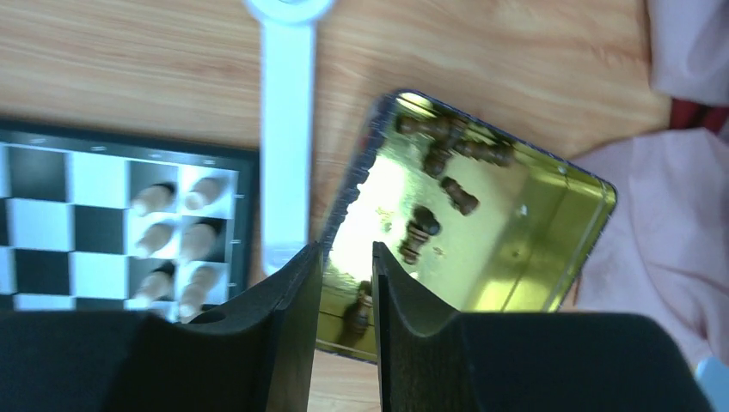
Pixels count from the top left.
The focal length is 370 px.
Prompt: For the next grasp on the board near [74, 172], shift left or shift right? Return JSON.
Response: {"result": "left"}

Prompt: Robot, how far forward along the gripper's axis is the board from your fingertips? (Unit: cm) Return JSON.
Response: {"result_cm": 7.5}

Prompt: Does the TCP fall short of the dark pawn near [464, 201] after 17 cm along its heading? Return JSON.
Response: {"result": false}

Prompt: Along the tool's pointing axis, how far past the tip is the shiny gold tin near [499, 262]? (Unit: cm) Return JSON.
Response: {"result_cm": 7.7}

